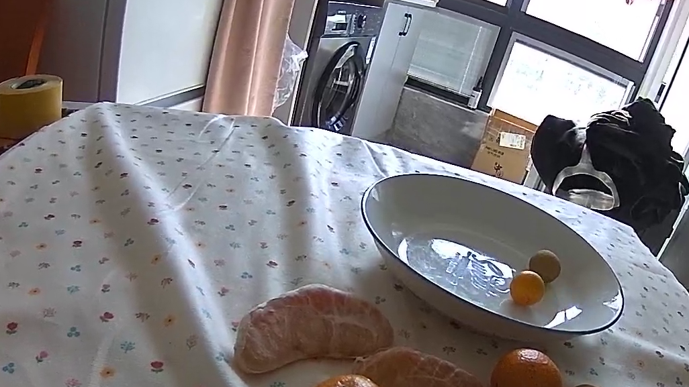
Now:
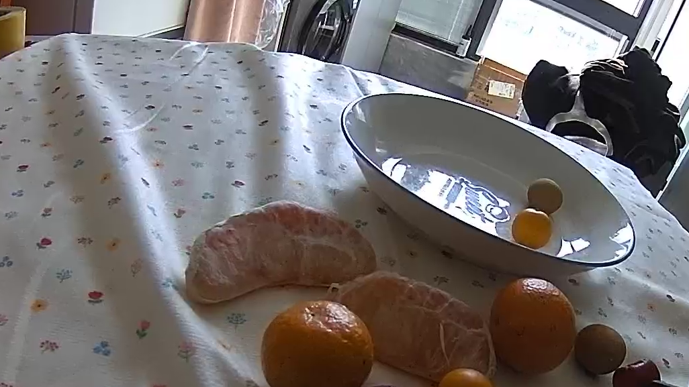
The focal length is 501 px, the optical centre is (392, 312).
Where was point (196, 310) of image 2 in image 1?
[244, 379]
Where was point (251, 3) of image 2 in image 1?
[268, 63]
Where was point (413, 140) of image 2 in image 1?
[425, 218]
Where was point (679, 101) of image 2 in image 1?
[684, 148]
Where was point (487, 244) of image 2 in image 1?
[488, 319]
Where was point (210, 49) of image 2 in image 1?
[236, 123]
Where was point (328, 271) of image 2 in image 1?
[353, 346]
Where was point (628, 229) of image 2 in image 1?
[618, 294]
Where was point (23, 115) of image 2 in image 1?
[71, 190]
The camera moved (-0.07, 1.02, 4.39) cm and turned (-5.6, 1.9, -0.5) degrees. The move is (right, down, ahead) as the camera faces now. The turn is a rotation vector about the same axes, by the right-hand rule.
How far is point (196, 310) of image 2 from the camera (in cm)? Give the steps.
In image 1: (244, 379)
Lens distortion: too large to triangulate
Depth by eye ≈ 19.3 cm
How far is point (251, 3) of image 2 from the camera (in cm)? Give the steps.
In image 1: (268, 63)
Lens distortion: too large to triangulate
Depth by eye ≈ 108.6 cm
